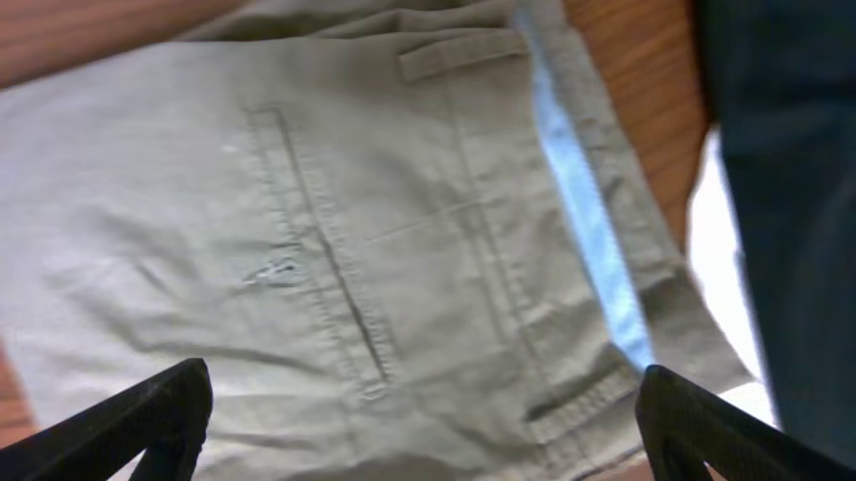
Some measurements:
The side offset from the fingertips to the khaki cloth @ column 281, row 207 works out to 7.1 cm to the left.
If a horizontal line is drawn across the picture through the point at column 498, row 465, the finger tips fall above it.
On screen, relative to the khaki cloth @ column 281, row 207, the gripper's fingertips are lower.
